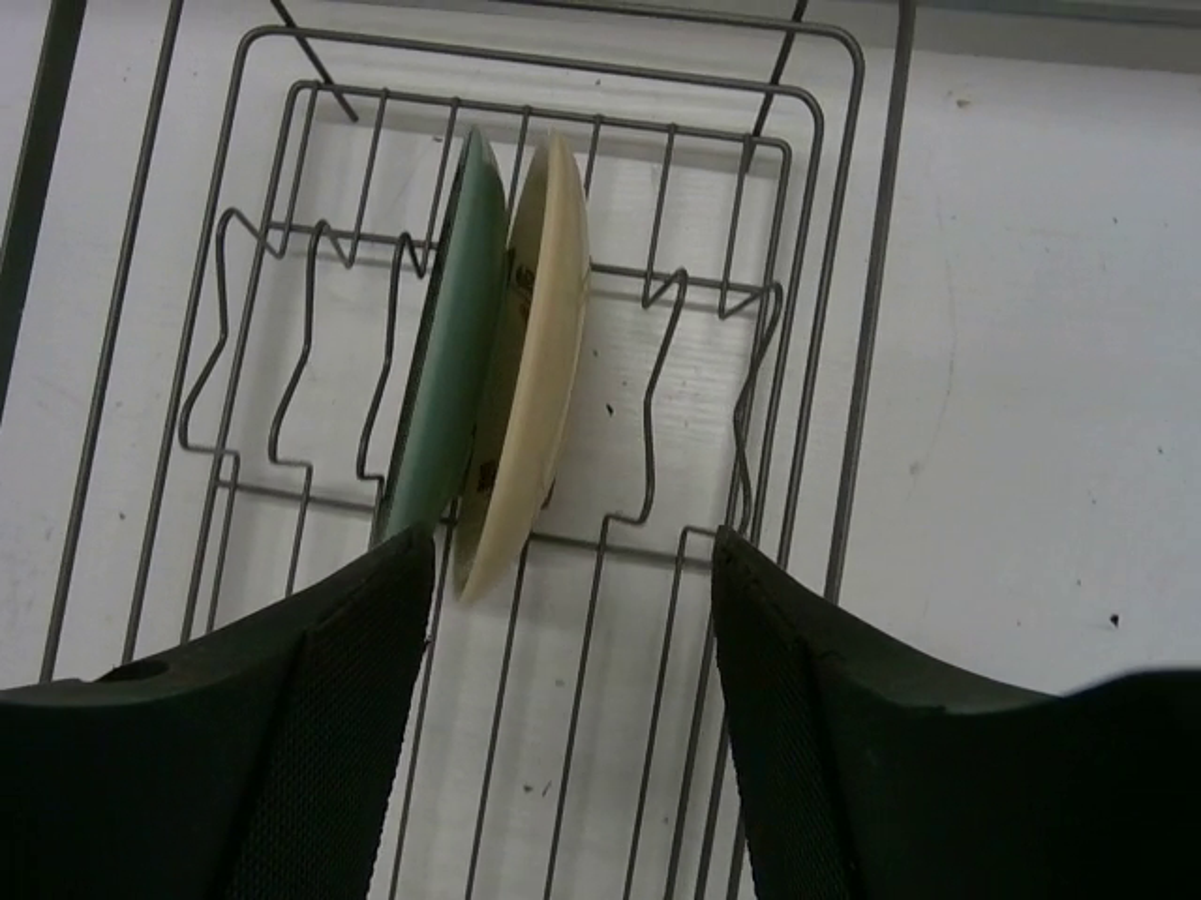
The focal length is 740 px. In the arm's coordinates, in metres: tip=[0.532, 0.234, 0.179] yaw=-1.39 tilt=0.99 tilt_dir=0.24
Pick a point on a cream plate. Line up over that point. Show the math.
Cream plate: at (533, 357)
Spot straight below the gripper: (619, 537)
Offset right in the image ≈ -0.011 m
Offset up in the image ≈ 0.043 m
Image right, in the arm's axes = (cos(yaw), sin(yaw)) = (cos(-1.39), sin(-1.39)) = (0.180, -0.984)
Image up, in the arm's axes = (-sin(yaw), cos(yaw)) = (0.984, 0.180)
Move = offset right × image right + offset up × image up = -0.011 × (0.180, -0.984) + 0.043 × (0.984, 0.180) = (0.040, 0.019) m
Target = tip + move = (0.532, 0.234) + (0.040, 0.019) = (0.572, 0.253) m
Length of the move = √(0.040² + 0.019²) = 0.044 m
Lined up before moving (within 0.02 m)? 0.044 ≥ 0.02, so no
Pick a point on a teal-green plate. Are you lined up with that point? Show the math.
Teal-green plate: at (447, 357)
Spot straight below the gripper: (619, 537)
Offset right in the image ≈ -0.031 m
Offset up in the image ≈ 0.042 m
Image right, in the arm's axes = (cos(yaw), sin(yaw)) = (cos(-1.39), sin(-1.39)) = (0.180, -0.984)
Image up, in the arm's axes = (-sin(yaw), cos(yaw)) = (0.984, 0.180)
Move = offset right × image right + offset up × image up = -0.031 × (0.180, -0.984) + 0.042 × (0.984, 0.180) = (0.036, 0.038) m
Target = tip + move = (0.532, 0.234) + (0.036, 0.038) = (0.568, 0.272) m
Length of the move = √(0.036² + 0.038²) = 0.052 m
Lined up (within 0.02 m)? 0.052 ≥ 0.02, so no
